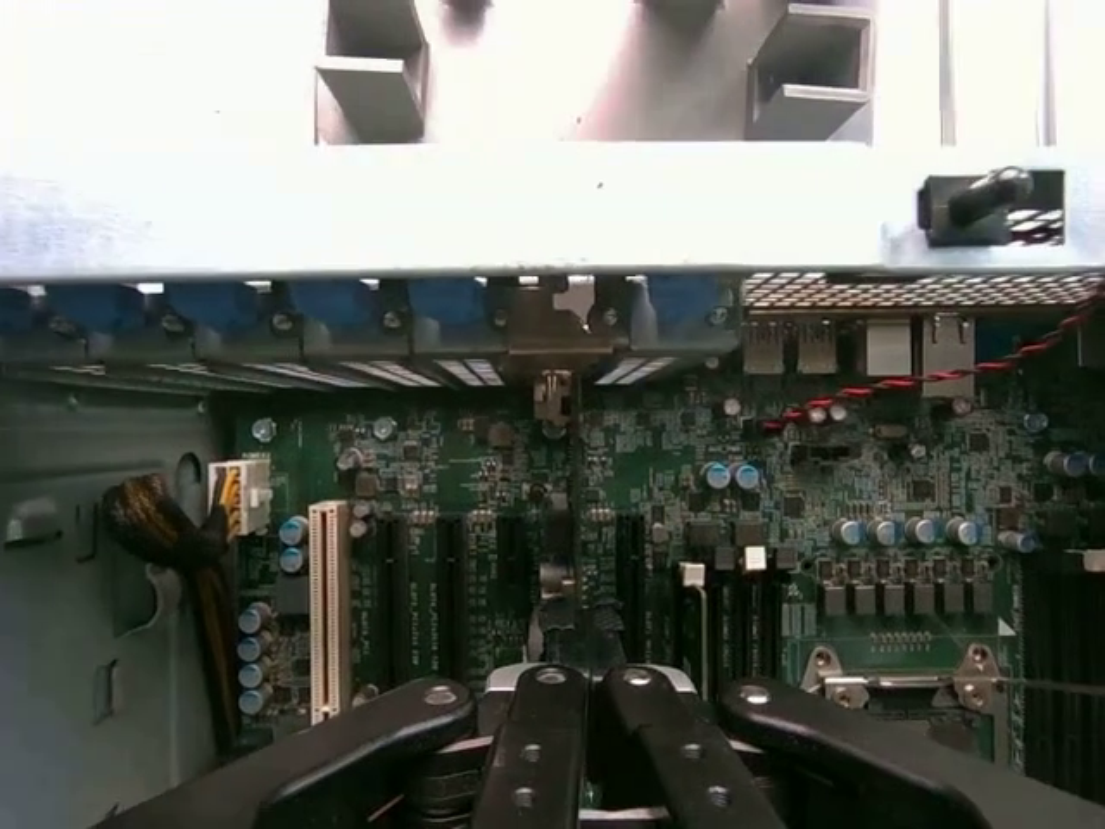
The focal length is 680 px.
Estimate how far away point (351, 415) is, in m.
0.235
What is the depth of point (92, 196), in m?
0.085
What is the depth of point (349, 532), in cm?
23.0
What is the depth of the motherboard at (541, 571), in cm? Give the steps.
True size: about 27.9 cm
Edge pixels: (237, 579), (1039, 558)
Size in the image = sqrt((1039 - 237)^2 + (579 - 558)^2) = 802 px
Depth = focal length * true size / size in the image = 680 * 27.9 / 802 = 23.7 cm
